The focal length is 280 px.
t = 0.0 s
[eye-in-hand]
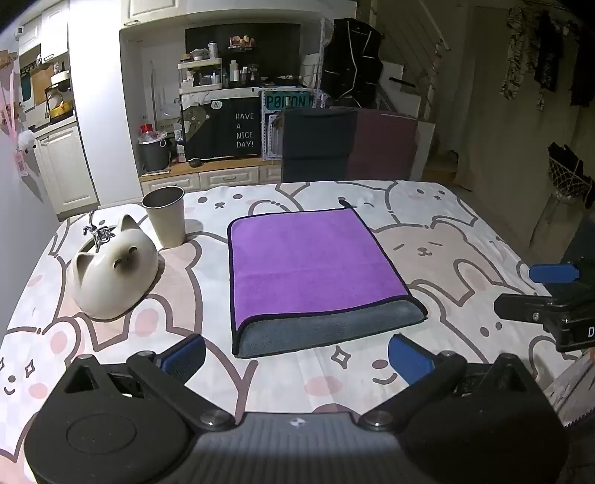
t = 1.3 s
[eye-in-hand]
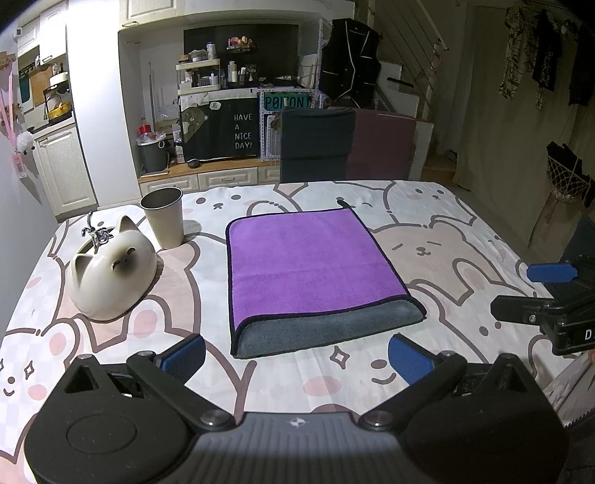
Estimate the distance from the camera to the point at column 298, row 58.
1.88 metres
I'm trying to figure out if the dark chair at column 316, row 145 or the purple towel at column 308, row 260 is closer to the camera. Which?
the purple towel
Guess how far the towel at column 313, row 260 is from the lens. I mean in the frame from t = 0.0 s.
0.50 metres
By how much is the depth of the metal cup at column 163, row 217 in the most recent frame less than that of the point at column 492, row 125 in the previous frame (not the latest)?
1.58 metres
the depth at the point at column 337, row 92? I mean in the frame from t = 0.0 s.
1.76 metres
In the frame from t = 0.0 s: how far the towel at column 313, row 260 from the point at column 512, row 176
2.74 metres
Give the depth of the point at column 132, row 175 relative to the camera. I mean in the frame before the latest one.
1.86 metres
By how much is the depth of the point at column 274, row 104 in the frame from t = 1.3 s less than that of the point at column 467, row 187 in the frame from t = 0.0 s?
0.80 metres
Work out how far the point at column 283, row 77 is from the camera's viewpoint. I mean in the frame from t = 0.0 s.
1.94 metres
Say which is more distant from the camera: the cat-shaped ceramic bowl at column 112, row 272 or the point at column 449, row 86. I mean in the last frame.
the point at column 449, row 86
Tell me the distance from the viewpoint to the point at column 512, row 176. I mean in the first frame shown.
2.00 metres
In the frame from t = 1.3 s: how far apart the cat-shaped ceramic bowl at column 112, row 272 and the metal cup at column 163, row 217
0.15 metres
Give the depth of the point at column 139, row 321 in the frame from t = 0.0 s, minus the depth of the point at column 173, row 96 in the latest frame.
-1.52 metres
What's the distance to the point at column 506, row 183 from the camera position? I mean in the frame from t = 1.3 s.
2.10 metres
